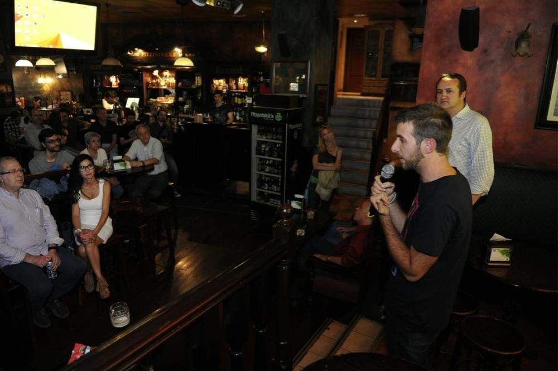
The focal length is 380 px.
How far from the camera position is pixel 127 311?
232cm

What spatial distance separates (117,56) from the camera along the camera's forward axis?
480 inches

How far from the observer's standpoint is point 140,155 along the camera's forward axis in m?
5.63

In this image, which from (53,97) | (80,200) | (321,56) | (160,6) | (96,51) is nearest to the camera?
(80,200)

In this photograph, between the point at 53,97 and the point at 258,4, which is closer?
the point at 258,4

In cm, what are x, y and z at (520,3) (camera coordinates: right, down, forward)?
(221, -167, 345)

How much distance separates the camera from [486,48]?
368 centimetres

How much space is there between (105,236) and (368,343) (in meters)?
2.70

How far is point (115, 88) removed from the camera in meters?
13.1

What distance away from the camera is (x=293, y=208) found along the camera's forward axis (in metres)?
3.88

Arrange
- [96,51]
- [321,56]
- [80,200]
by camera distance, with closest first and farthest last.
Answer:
[80,200] < [96,51] < [321,56]

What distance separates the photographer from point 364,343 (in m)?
3.09

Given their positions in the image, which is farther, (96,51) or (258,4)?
(258,4)

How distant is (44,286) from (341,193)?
5.40 m

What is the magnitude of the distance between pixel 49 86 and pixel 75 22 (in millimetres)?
9586

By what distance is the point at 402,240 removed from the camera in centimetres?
178

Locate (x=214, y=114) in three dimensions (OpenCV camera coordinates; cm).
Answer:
(-137, -152, 802)

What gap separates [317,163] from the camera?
5.34 m

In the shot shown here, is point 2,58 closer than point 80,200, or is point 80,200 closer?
point 80,200

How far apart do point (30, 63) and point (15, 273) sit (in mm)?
9582

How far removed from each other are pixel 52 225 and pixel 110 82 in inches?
430

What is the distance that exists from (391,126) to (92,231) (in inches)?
250

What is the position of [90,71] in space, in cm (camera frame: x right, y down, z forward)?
(-665, -403, 1325)
